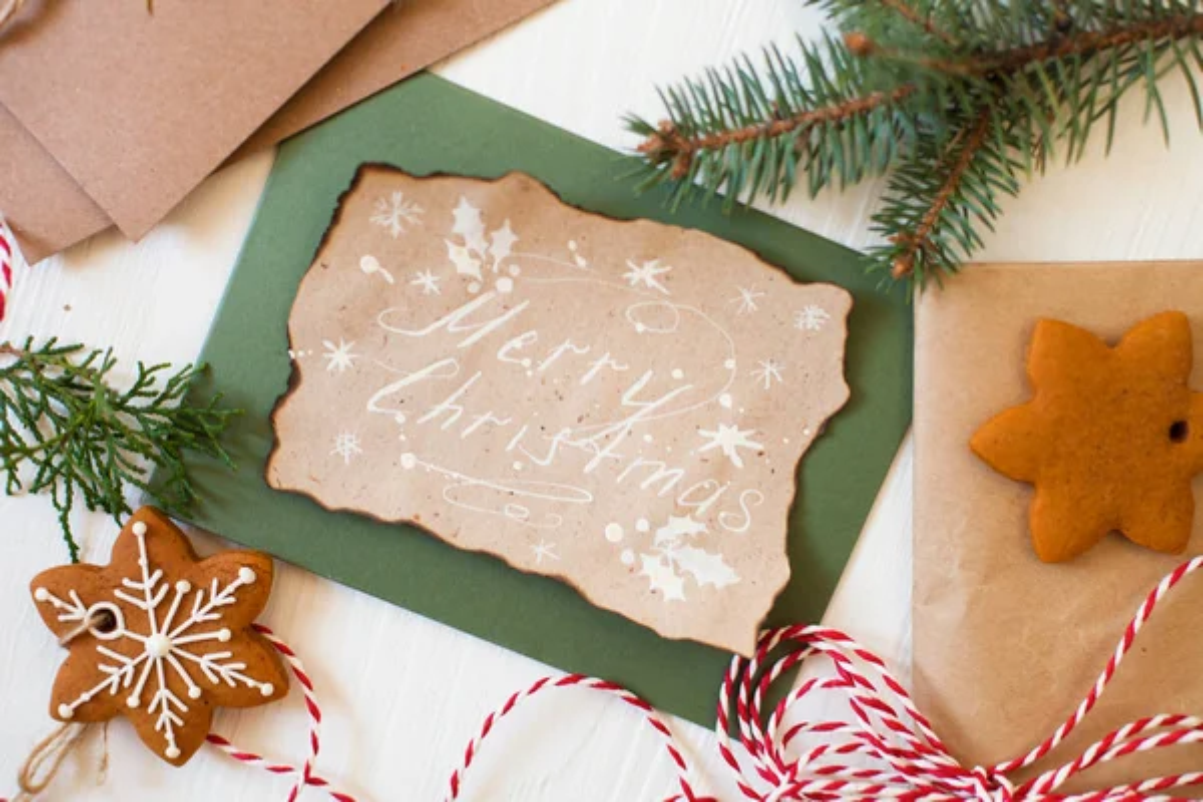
Input: How far from the camera would you say the spot at pixel [199, 285] is, in centimetres?
Output: 43.7 cm
Input: Give me the depth of the gingerbread star cookie at pixel [161, 636]. Use centimetres.
Output: 42.5 cm
Input: For this image, is the spot at pixel [819, 478] less than 30 cm away from the camera? Reply YES or NO.
Output: NO
Input: How far is the gingerbread star cookie at pixel [161, 636] from the spot at pixel [819, 478], in centimetres?
Output: 17.8 cm
Input: how far between the spot at pixel [199, 285] and the spot at pixel [139, 69]
Use centimetres.
Output: 5.8 cm
Input: Work out how far the spot at pixel [674, 77] is from the camera's viewpoint. Use centimetres.
Output: 43.0 cm
